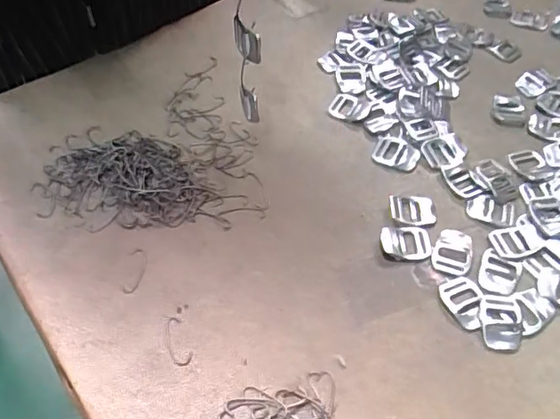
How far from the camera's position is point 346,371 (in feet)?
1.137

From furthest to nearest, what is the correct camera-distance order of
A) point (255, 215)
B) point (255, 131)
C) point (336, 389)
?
point (255, 131), point (255, 215), point (336, 389)

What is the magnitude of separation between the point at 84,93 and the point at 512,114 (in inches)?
16.46

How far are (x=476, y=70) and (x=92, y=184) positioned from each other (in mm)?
396

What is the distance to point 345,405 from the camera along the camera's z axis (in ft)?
1.094

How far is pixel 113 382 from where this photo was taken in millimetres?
342

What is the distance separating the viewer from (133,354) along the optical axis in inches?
13.92

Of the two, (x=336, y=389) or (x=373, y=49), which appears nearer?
(x=336, y=389)

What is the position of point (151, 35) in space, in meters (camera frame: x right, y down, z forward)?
(-0.143, -0.193, 0.574)

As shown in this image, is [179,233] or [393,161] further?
[393,161]

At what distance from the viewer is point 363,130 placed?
48.7cm

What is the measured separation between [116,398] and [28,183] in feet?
0.689

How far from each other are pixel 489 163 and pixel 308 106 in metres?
0.176

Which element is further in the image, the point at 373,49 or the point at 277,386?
the point at 373,49

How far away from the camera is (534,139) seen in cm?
47.4

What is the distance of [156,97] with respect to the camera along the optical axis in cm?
50.8

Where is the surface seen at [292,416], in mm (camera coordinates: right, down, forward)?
(8, 132, 329)

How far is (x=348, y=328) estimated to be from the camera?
0.367m

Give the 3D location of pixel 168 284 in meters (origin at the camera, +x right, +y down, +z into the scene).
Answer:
(-0.083, 0.056, 0.387)

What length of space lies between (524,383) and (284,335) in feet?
0.536

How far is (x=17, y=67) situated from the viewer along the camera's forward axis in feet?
1.686

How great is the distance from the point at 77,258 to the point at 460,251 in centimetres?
29.6

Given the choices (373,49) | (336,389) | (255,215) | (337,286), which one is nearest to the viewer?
(336,389)
